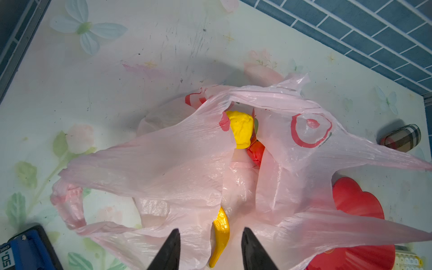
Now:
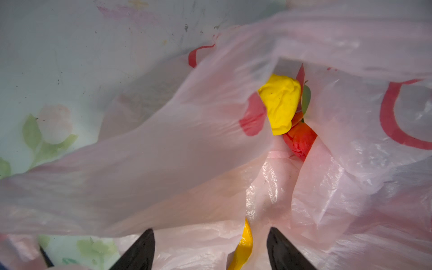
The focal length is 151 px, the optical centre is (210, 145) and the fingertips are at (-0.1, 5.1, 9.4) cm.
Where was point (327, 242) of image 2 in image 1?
[279, 220]
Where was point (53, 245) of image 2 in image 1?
[61, 241]
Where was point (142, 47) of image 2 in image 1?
[151, 90]
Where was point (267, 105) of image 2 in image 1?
[234, 128]
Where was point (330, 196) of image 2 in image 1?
[277, 187]
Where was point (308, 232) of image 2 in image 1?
[266, 215]
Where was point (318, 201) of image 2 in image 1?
[271, 192]
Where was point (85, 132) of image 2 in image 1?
[103, 145]
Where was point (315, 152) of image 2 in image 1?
[265, 158]
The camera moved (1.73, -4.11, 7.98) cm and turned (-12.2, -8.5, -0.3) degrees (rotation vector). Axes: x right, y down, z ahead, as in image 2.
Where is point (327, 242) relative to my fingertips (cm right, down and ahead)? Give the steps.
Same point in image 1: (279, 220)
Lens distortion: small
Corrected for the turn = (279, 220) rotated by (12.2, 8.5, 0.3) degrees = (301, 188)
Disparity in y = 188 - 242 = -54 px
Pixels from centre = 188 - 145 = 43 px
Depth = (focal length * move down - pixels from centre * move ahead) / disparity = (151 * (-4.11) - 43 * 7.98) / (-54) = (-620.61 - 343.14) / (-54) = -963.75 / (-54) = 17.8 cm
Right of the camera ≈ 13.8 cm
Down from the camera ≈ 10.6 cm
Offset = (right, down, depth) - fingertips = (13.8, 10.6, 17.8) - (-0.1, 5.1, 9.4) = (13.9, 5.5, 8.4) cm
Between the fingers? no
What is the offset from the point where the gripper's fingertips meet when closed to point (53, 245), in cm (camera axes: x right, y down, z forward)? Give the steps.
Same point in image 1: (61, 241)
Lens distortion: small
Corrected for the turn = (61, 241) rotated by (12.2, 8.5, 0.3) degrees = (110, 192)
Disparity in x = 110 - 53 = 57 px
Pixels from centre = 110 - 210 = -100 px
Depth = (focal length * move right - pixels from centre * move ahead) / disparity = (151 * 1.73 - (-100) * 7.98) / 57 = (261.23 - (-798)) / 57 = 1059.23 / 57 = 18.6 cm
Right of the camera ≈ -19.4 cm
Down from the camera ≈ 11.5 cm
Offset = (right, down, depth) - fingertips = (-19.4, 11.5, 18.6) - (-0.1, 5.1, 9.4) = (-19.3, 6.4, 9.2) cm
Between the fingers? no
